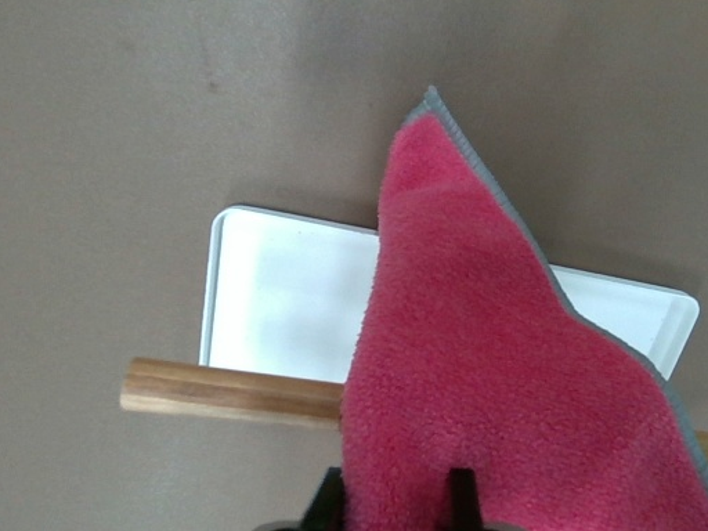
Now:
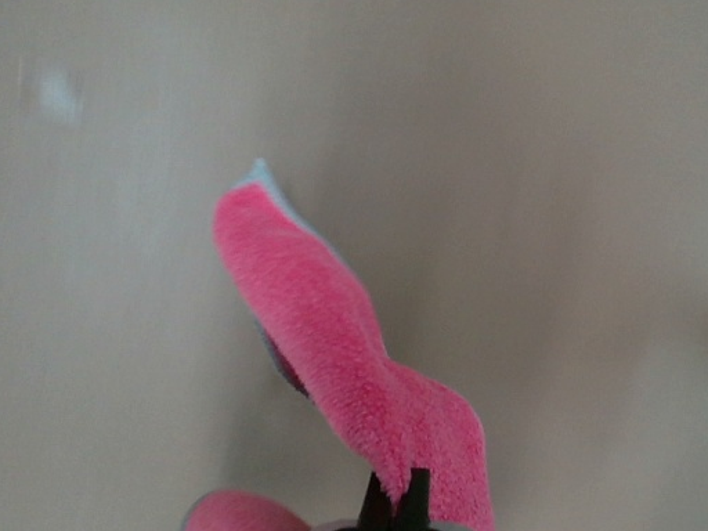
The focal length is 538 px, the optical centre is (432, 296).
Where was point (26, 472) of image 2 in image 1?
out of view
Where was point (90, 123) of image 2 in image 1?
out of view
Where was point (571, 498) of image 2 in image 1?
out of view
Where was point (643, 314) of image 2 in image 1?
out of view
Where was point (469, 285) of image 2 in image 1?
out of view
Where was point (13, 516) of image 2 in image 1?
out of view
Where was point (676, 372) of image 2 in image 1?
out of view
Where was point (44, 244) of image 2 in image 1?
out of view
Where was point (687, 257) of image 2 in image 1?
out of view
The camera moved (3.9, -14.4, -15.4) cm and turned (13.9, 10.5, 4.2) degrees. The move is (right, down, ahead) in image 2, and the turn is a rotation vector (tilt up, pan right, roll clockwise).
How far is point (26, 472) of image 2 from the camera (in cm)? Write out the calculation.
Match in image 1: out of view, so can't triangulate
Depth ≈ 32.3 cm
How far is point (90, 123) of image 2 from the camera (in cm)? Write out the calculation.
Match in image 1: out of view, so can't triangulate
Depth ≈ 30.2 cm
